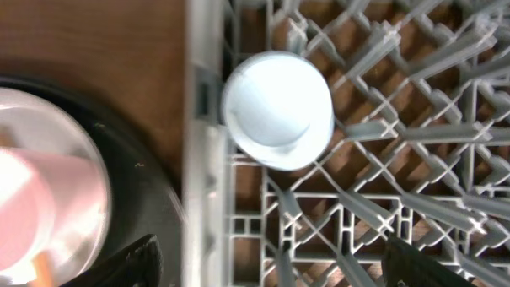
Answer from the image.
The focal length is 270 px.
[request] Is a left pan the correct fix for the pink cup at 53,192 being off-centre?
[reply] Yes
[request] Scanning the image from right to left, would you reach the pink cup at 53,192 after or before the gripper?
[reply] After
